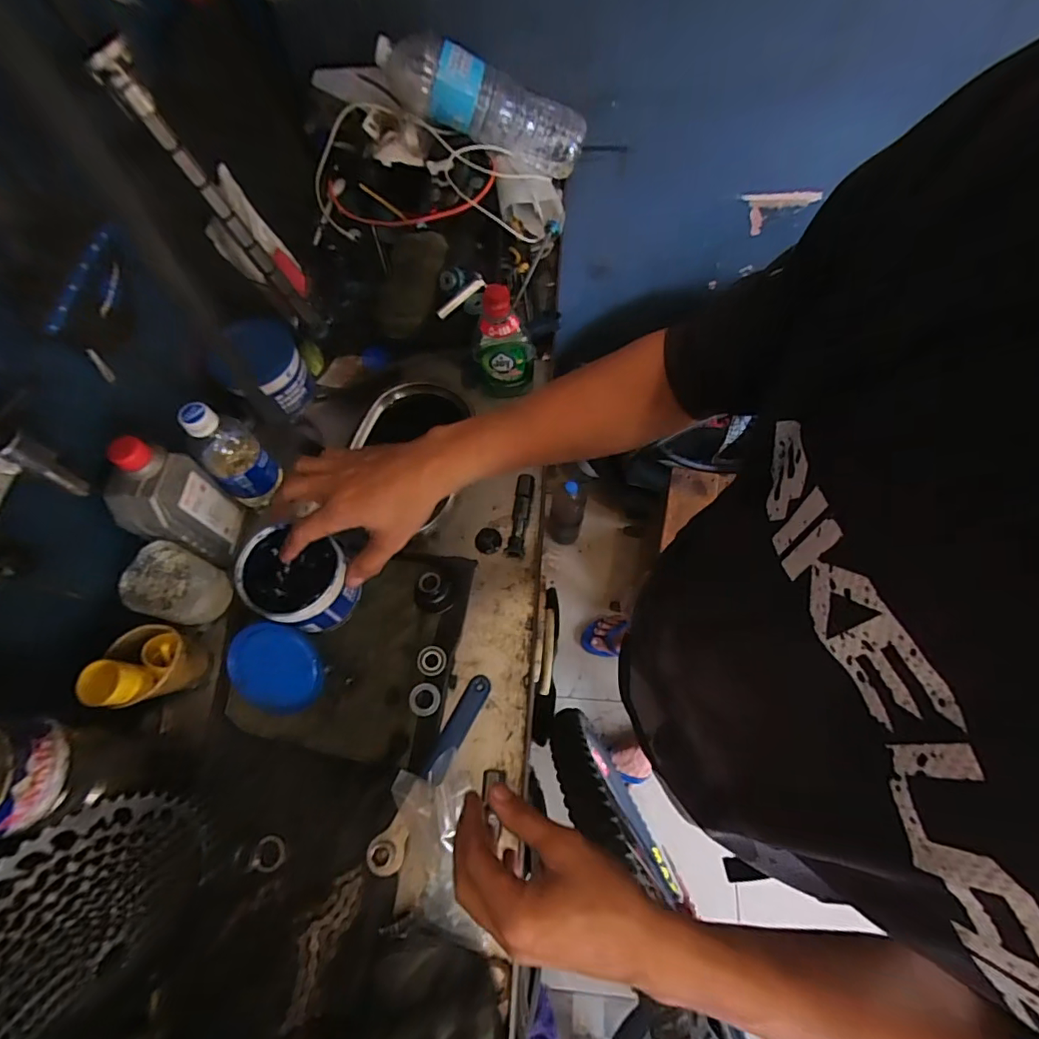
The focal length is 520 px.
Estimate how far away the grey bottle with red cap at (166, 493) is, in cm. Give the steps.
Endpoints: (108, 478), (243, 528)
Physical span ≈ 15.1 cm
Span in pixels = √((243 - 108)² + (528 - 478)²) = 144 px
Distance = focal length · physical span / span in pixels = 520 · 15.1 / 144 = 54.5 cm
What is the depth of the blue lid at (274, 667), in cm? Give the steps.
Endpoints: (226, 668), (324, 669)
Physical span ≈ 10.3 cm
Span in pixels = √((324 - 226)² + (669 - 668)²) = 98 px
Distance = focal length · physical span / span in pixels = 520 · 10.3 / 98 = 54.7 cm
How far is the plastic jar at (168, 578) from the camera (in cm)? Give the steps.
Endpoints: (129, 564), (222, 615)
Physical span ≈ 11.4 cm
Span in pixels = √((222 - 129)² + (615 - 564)²) = 106 px
Distance = focal length · physical span / span in pixels = 520 · 11.4 / 106 = 55.9 cm
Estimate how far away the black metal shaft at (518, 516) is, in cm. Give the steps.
Endpoints: (529, 473), (514, 558)
Physical span ≈ 10.3 cm
Span in pixels = √((529 - 514)² + (558 - 473)²) = 86 px
Distance = focal length · physical span / span in pixels = 520 · 10.3 / 86 = 62.3 cm
